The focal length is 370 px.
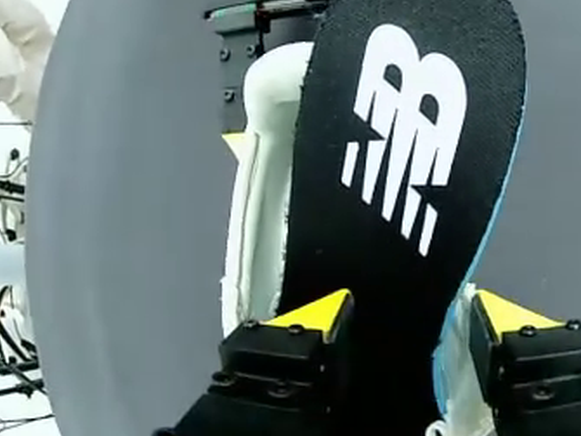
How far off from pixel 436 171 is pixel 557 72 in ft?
0.552

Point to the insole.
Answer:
(406, 150)

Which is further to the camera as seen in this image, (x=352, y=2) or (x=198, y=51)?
(x=198, y=51)

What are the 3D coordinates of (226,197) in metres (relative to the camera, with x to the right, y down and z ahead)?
(-0.042, -0.012, 0.236)

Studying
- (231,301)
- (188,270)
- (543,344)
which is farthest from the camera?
(188,270)

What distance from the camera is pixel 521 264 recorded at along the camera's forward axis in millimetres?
175

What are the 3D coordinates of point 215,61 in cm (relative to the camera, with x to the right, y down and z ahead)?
(-6.1, -10.8, 24.7)

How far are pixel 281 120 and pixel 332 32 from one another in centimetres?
4.3

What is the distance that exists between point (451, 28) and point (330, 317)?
0.083m

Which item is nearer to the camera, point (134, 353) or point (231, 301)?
point (231, 301)

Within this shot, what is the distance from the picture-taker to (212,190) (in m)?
0.240

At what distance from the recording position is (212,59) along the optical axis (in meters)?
0.248

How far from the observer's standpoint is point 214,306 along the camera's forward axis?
235 mm

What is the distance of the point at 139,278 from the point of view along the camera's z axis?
0.258 meters

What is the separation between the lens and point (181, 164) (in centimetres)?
25.0

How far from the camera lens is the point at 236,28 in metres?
0.160

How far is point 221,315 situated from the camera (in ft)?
0.767

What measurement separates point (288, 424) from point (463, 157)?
3.05 inches
